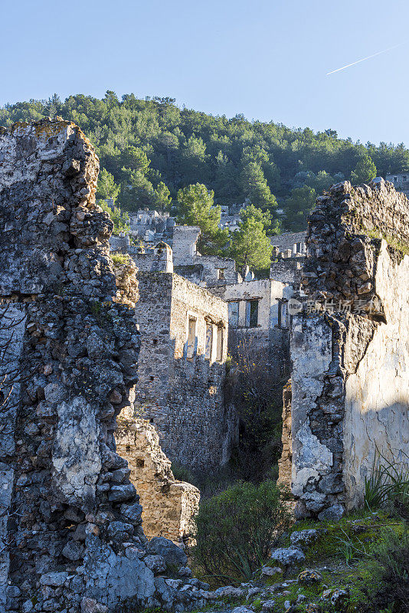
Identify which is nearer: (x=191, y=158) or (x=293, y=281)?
(x=293, y=281)

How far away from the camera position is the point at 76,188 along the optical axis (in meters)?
6.99

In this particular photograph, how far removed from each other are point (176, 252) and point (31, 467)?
31.9 metres

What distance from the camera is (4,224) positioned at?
6895 millimetres

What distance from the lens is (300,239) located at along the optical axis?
1706 inches

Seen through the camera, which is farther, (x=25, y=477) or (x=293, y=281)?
(x=293, y=281)

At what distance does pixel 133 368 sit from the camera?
6414mm

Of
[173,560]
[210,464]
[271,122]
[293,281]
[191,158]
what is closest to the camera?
[173,560]

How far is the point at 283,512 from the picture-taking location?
7742mm

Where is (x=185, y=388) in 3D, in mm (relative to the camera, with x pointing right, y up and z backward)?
(-524, -2299, -18672)

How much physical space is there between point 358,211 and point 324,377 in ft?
7.79

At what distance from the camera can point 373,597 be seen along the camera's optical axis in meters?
4.59

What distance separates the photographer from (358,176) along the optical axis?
4809cm

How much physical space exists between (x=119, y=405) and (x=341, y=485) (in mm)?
2333

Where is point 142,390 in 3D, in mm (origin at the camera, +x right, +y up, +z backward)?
(-1644, -2209, -17609)

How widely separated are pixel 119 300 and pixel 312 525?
2.99m

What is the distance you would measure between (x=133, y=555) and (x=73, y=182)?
3.75 meters

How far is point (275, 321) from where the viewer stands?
26.5 meters

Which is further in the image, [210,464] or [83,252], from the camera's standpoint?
[210,464]

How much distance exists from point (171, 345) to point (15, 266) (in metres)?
11.5

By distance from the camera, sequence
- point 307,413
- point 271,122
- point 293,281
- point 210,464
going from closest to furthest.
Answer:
1. point 307,413
2. point 210,464
3. point 293,281
4. point 271,122

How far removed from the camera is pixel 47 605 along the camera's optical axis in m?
5.59

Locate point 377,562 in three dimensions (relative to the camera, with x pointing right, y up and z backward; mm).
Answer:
(1275, -1883, -4914)
